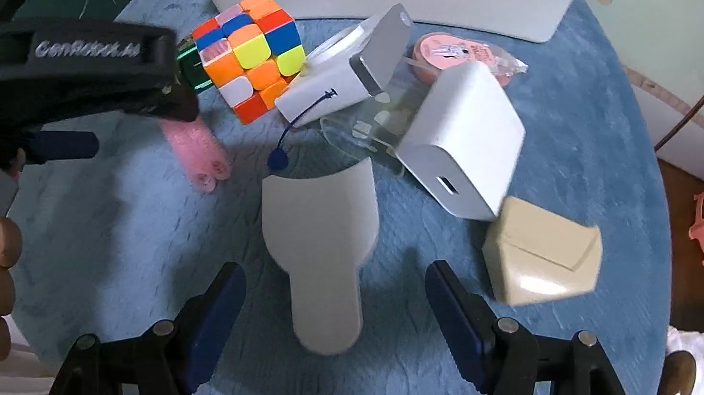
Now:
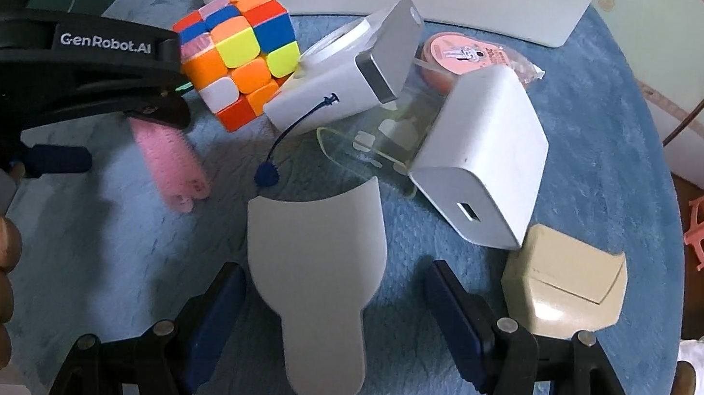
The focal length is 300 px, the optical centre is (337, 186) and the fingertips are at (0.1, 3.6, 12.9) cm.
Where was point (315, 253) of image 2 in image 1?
[319, 221]
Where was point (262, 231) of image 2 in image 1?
[274, 204]
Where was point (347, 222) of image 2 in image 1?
[345, 195]
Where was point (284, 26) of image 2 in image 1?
[291, 32]
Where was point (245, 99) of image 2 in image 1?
[259, 95]
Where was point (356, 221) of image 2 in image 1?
[352, 194]
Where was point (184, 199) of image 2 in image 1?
[207, 180]
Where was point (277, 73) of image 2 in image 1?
[286, 73]
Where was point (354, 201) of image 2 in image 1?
[350, 177]
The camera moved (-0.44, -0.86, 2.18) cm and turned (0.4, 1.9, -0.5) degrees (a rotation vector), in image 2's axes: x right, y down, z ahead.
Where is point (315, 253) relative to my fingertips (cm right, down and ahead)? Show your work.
Match in image 1: (319, 221)
Lens distortion: small
Corrected for the turn = (319, 221) rotated by (-0.4, -1.9, 0.5) degrees = (309, 223)
Shift in y = 223 - 253 = -30 px
Pixels from centre = 223 - 186 = 37 px
Depth = (focal length * move down - pixels from centre * move ahead) / shift = (300 * (-0.86) - 37 * 2.18) / (-30) = (-258 - 80.66) / (-30) = -338.66 / (-30) = 11.3 cm
Right of the camera = (x - centre x) * depth / focal length = (315 - 337) * 11.3 / 300 = -0.8 cm
Down from the camera = (y - centre y) * depth / focal length = (253 - 186) * 11.3 / 300 = 2.5 cm
Offset = (right, down, depth) - fingertips = (-0.8, 2.5, 11.3) - (0.1, 3.6, 12.9) = (-0.9, -1.1, -1.6) cm
Is that point where the fingertips would close? maybe
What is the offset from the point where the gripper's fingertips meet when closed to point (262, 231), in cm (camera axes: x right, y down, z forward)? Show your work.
Match in image 1: (274, 204)
Lens distortion: small
Corrected for the turn = (274, 204) rotated by (-0.4, -1.9, 0.5) degrees = (263, 206)
Shift in y = 206 - 231 = -25 px
Pixels from centre = 206 - 186 = 20 px
Depth = (focal length * move down - pixels from centre * move ahead) / shift = (300 * (-0.86) - 20 * 2.18) / (-25) = (-258 - 43.6) / (-25) = -301.6 / (-25) = 12.1 cm
Right of the camera = (x - centre x) * depth / focal length = (262 - 337) * 12.1 / 300 = -3.0 cm
Down from the camera = (y - centre y) * depth / focal length = (231 - 186) * 12.1 / 300 = 1.8 cm
Offset = (right, down, depth) - fingertips = (-3.0, 1.8, 12.1) - (0.1, 3.6, 12.9) = (-3.1, -1.8, -0.8) cm
Is that point where the fingertips would close? no
